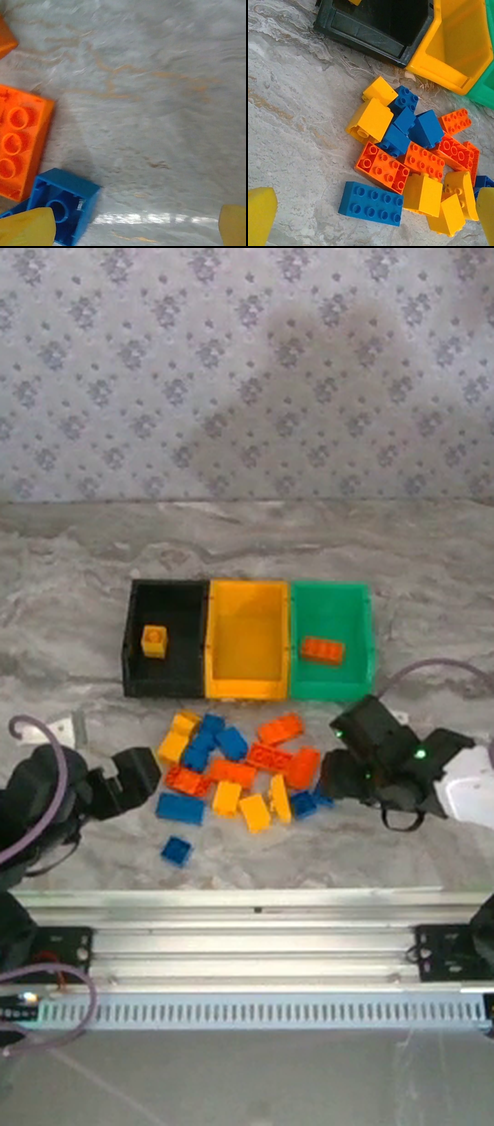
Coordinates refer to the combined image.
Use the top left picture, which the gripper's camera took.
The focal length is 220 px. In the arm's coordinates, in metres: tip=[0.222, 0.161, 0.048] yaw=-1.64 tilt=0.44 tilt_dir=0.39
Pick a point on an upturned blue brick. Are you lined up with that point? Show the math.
Upturned blue brick: pixel (64, 203)
Going straight down, the gripper lands at: (148, 191)
Gap right in the image: about -0.043 m
Gap up in the image: about -0.002 m
Image right, in the arm's axes = (cos(yaw), sin(yaw)) = (cos(-1.64), sin(-1.64)) = (-0.069, -0.998)
Image up, in the arm's axes = (-sin(yaw), cos(yaw)) = (0.998, -0.069)
Move = gap right * image right + gap up * image up = -0.043 * (-0.069, -0.998) + (-0.002) * (0.998, -0.069) = (0.001, 0.043) m
Target = tip + move = (0.222, 0.161) + (0.001, 0.043) = (0.223, 0.204) m
Length of the move = sqrt(0.001^2 + 0.043^2) = 0.043 m
Lined up (within 0.02 m)? 0.043 >= 0.02, so no
